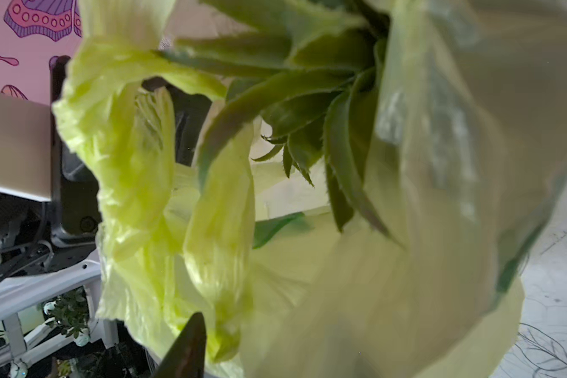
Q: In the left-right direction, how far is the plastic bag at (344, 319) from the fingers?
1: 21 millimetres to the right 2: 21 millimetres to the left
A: 1
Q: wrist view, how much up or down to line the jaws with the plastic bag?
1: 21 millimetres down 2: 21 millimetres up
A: 2
